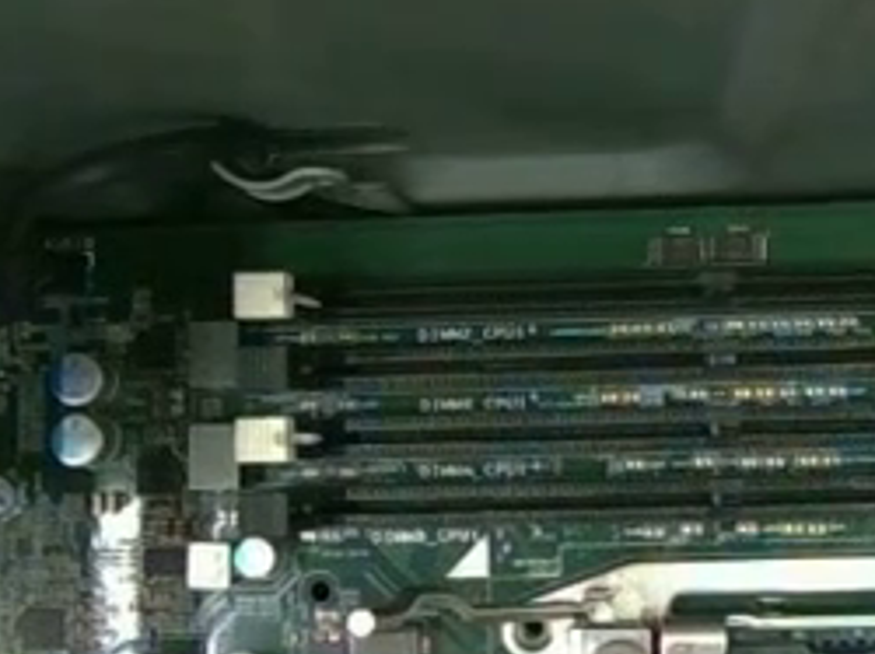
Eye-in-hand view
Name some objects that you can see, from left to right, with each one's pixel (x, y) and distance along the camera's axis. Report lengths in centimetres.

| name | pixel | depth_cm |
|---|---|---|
| silver cylindrical capacitor | [75, 442] | 20.5 |
| silver cylindrical capacitor | [78, 379] | 20.5 |

